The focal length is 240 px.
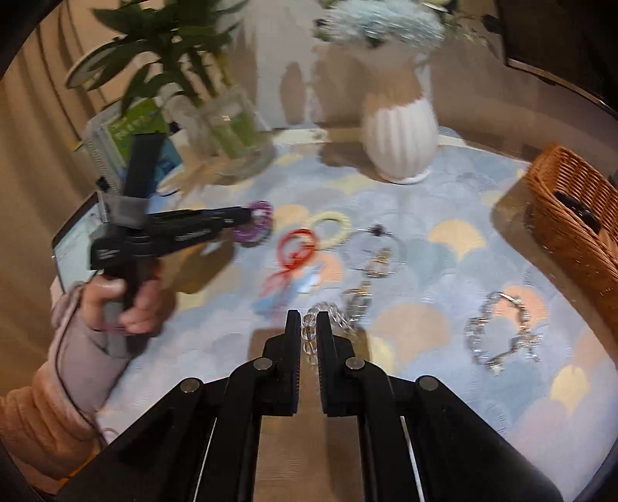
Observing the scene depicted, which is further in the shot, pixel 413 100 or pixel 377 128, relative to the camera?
pixel 377 128

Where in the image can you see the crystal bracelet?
[502,332]

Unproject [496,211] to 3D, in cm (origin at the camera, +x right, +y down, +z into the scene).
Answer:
(21.0, -5.1, 19.9)

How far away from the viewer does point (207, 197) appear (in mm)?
388

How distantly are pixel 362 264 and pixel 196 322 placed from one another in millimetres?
176

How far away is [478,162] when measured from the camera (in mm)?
243

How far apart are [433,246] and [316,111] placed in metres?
0.327

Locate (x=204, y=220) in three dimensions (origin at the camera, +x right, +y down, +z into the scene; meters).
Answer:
(-0.088, -0.031, 0.188)

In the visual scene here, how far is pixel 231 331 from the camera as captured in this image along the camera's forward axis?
0.672 ft

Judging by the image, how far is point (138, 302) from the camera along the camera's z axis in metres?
0.182

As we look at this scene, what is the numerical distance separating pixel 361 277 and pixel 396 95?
0.185m

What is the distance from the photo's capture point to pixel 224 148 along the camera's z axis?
1.168ft

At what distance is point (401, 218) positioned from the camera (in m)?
0.233

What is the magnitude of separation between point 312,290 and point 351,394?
0.465 ft

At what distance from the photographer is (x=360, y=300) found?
0.191m

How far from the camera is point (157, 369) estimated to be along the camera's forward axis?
195 millimetres

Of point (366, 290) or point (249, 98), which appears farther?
point (249, 98)

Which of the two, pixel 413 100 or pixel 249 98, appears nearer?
pixel 413 100

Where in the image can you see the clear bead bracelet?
(309,333)
